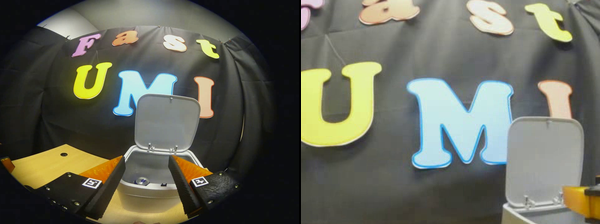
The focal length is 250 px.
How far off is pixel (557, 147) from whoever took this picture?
The distance from the camera to pixel (557, 147) is 54.5 cm.

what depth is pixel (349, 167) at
The range from the camera to pixel (349, 167) is 68.0 cm.

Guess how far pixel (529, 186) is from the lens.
Pixel (529, 186) lies at roughly 51.0 cm from the camera.

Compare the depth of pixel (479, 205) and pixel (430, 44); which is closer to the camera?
Comparing pixel (479, 205) and pixel (430, 44), the smaller distance from the camera belongs to pixel (479, 205).

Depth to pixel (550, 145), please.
The range from the camera to pixel (550, 145) is 54.0 cm.

